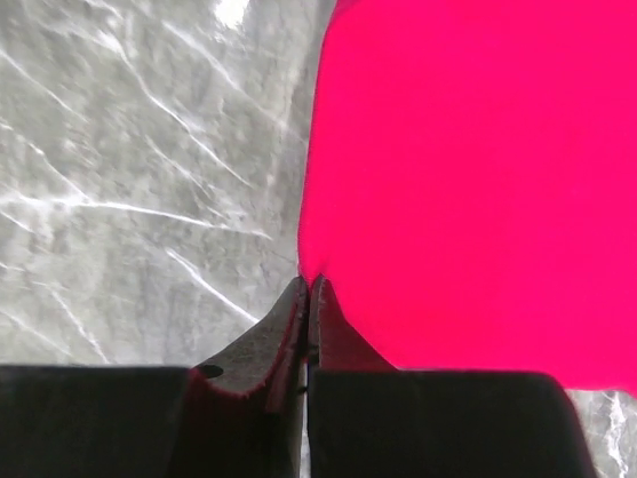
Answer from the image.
[INFO] farther one between the surface at <580, 148> and the surface at <629, 473>: The surface at <629, 473>.
[INFO] depth reading for the surface at <470, 249>: 18.7 centimeters.
[INFO] greater camera distance (the surface at <380, 39>, the surface at <207, 276>): The surface at <207, 276>.
[INFO] measured depth of the surface at <335, 193>: 18.2 centimeters.
[INFO] estimated 3D distance, the surface at <580, 148> to the surface at <470, 249>: 5.9 centimeters.
